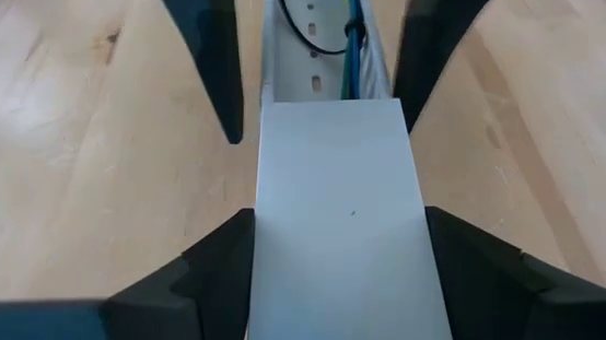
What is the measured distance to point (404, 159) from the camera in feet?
0.36

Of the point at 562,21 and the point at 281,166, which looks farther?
the point at 562,21

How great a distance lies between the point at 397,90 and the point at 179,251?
0.11 meters

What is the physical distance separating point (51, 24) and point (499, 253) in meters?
0.31

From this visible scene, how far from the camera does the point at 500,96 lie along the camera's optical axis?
0.642 feet

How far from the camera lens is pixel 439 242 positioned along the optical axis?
0.312 ft

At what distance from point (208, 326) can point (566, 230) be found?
0.15 metres

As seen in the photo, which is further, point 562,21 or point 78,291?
point 562,21

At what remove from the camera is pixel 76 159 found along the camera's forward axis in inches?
7.24

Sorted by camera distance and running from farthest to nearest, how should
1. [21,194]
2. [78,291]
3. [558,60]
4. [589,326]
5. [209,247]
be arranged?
[558,60] > [21,194] > [78,291] > [209,247] > [589,326]

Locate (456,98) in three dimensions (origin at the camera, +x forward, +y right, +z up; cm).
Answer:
(19.6, 8.5, 3.9)

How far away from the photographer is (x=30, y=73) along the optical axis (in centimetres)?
22.4

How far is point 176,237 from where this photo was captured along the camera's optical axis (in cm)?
15.6

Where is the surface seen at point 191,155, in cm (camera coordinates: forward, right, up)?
(18.2, -5.6, 0.7)

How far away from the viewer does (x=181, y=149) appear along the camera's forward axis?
0.18 metres

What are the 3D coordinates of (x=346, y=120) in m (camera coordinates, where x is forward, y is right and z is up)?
(0.117, 0.014, 0.016)

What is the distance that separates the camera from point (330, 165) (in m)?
0.11

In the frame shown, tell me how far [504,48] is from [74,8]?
301 millimetres

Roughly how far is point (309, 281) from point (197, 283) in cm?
3.5

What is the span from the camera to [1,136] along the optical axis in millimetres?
195

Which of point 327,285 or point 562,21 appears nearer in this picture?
point 327,285

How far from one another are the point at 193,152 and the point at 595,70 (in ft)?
0.77

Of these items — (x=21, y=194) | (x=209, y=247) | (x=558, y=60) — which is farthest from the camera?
(x=558, y=60)
